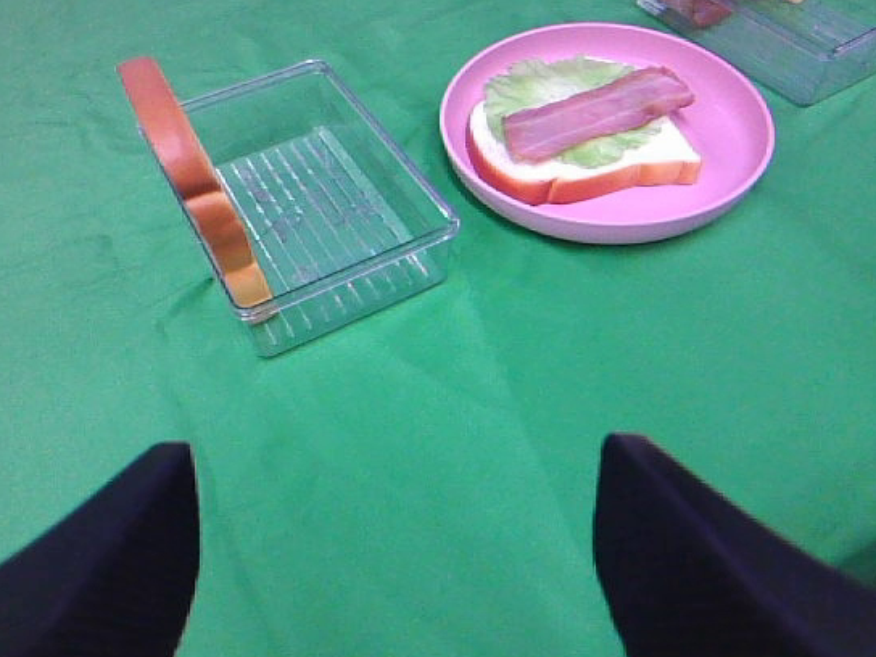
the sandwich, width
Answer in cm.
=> 13.3 centimeters
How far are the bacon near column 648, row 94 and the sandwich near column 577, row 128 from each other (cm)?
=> 6.0 centimeters
